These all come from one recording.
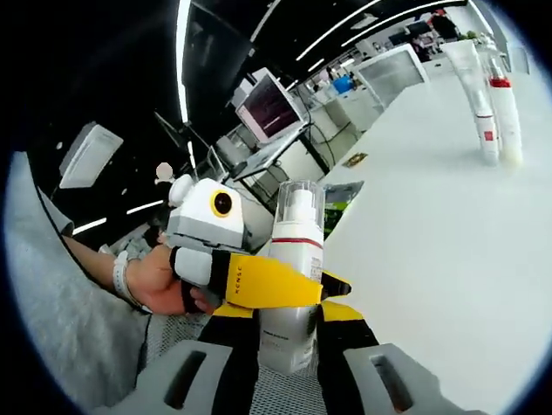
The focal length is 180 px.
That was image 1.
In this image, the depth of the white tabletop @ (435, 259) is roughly 137 millimeters.
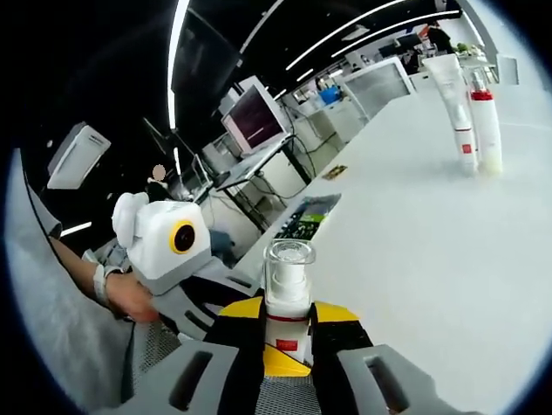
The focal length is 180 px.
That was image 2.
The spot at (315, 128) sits 3422 millimeters from the camera.
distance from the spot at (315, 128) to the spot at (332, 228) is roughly 3578 millimeters
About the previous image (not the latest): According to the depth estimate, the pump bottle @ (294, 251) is 93 millimeters from the camera.
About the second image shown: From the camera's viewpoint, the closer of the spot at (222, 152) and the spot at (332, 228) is the spot at (332, 228).
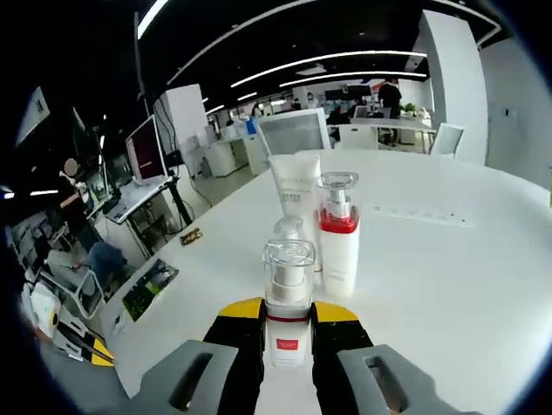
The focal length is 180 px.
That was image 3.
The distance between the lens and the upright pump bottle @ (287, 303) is 90 millimeters.
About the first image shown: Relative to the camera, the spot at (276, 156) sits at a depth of 552 millimeters.
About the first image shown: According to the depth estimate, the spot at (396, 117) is 467 millimeters from the camera.
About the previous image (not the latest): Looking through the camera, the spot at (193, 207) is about 136 millimeters away.
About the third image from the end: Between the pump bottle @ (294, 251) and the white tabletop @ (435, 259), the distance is 168 millimeters.
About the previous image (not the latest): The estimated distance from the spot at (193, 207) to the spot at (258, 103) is 605 millimeters.
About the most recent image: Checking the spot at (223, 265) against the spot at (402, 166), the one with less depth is the spot at (223, 265).
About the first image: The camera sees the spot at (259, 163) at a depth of 606 millimeters.
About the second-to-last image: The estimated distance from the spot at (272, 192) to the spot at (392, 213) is 1798 millimeters.
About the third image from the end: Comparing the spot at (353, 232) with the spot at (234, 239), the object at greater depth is the spot at (353, 232).
